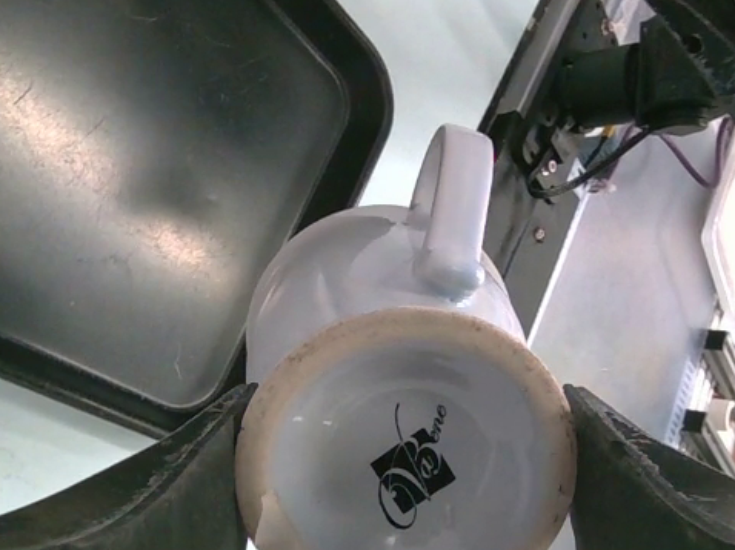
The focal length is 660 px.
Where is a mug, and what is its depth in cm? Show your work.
Pixel: (405, 446)
Edges: (242, 430), (527, 347)
Size in the image = sqrt((527 - 242)^2 + (430 - 347)^2) = 297 px
True size: about 5.4 cm
Depth = focal length * true size / size in the image = 660 * 5.4 / 297 = 12.0 cm
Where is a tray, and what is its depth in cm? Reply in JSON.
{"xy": [151, 80], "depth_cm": 30.3}
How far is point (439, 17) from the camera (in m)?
0.45
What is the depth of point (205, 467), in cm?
10.3
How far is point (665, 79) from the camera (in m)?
0.48
